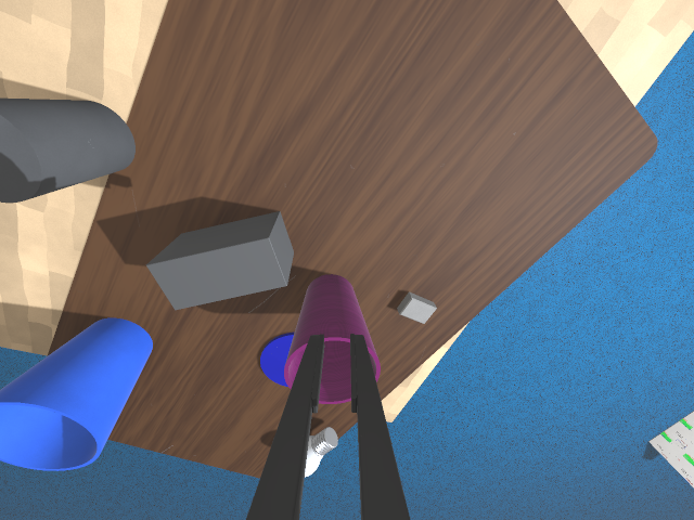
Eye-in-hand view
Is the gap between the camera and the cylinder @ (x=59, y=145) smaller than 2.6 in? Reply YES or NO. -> NO
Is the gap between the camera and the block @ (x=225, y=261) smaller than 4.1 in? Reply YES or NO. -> NO
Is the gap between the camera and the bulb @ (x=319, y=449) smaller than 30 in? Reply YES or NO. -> YES
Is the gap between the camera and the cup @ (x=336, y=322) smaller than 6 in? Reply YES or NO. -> NO
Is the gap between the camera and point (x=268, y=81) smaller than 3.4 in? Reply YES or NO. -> NO
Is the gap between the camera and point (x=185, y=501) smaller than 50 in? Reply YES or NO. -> NO
